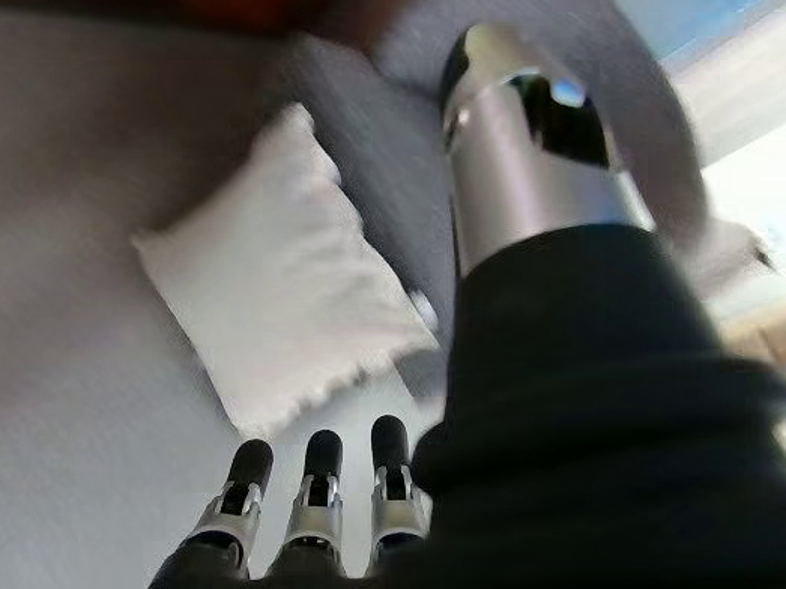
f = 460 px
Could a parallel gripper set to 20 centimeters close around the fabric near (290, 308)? No.
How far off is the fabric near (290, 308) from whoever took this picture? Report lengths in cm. 64.4 centimeters.
